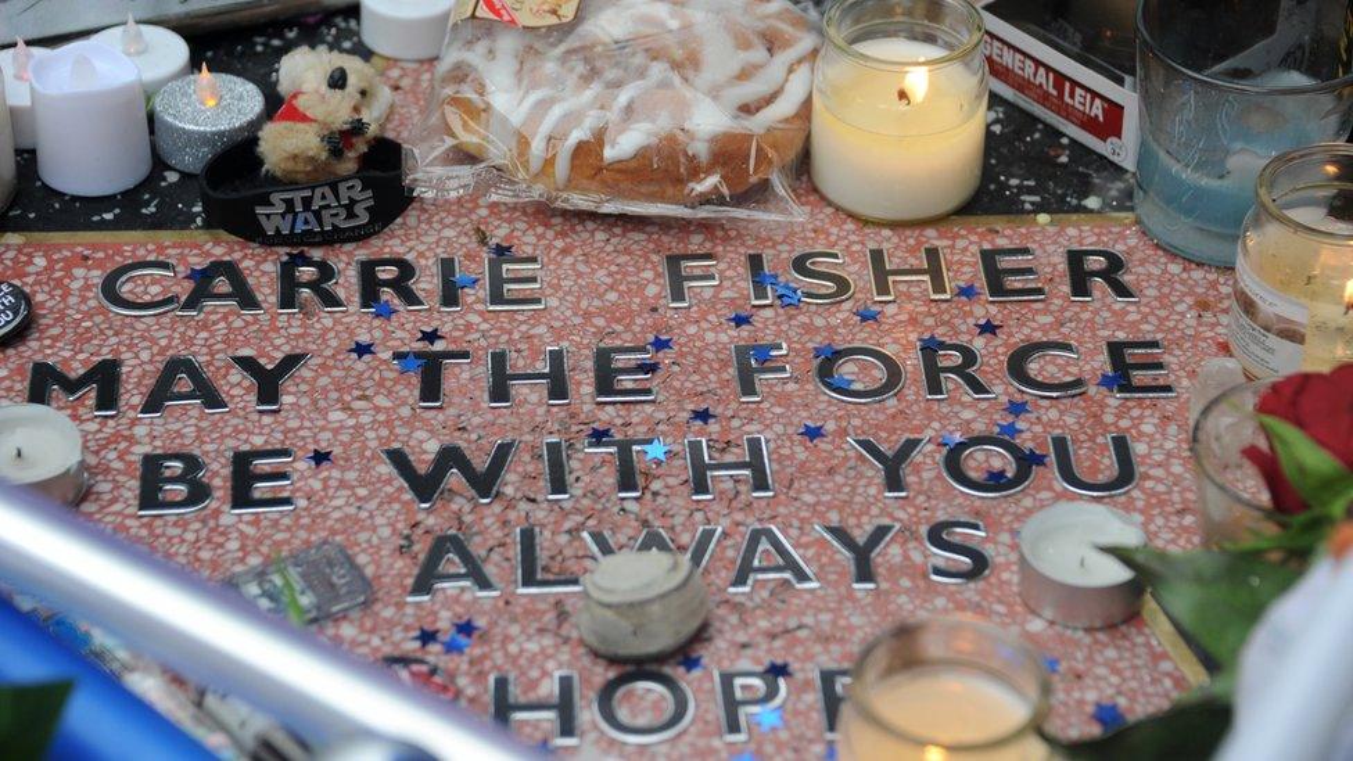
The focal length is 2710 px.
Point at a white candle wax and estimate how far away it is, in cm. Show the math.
Location: (943, 717)
Edge pixels: (843, 720), (1032, 717)
Size in the image = √((1032 − 843)² + (720 − 717)²) = 189 px
Physical size ≈ 5.2 cm
Distance = focal length × physical size / size in the image = 2710 × 5.2 / 189 = 74.6 cm
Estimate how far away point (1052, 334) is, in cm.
93.4
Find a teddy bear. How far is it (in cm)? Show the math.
Location: (323, 115)
Edge pixels: (284, 180), (356, 57)
Size in the image = √((356 − 284)² + (180 − 57)²) = 143 px
Physical size ≈ 5.1 cm
Distance = focal length × physical size / size in the image = 2710 × 5.1 / 143 = 96.7 cm
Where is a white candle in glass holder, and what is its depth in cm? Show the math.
Location: (897, 130)
Edge pixels: (876, 38), (917, 221)
Size in the image = √((917 − 876)² + (221 − 38)²) = 188 px
Physical size ≈ 6.7 cm
Distance = focal length × physical size / size in the image = 2710 × 6.7 / 188 = 96.6 cm
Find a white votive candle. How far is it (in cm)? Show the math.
Location: (90, 121)
Edge pixels: (76, 42), (103, 194)
Size in the image = √((103 − 76)² + (194 − 42)²) = 154 px
Physical size ≈ 5.6 cm
Distance = focal length × physical size / size in the image = 2710 × 5.6 / 154 = 98.5 cm
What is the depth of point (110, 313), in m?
0.94
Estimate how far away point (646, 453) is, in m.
0.89
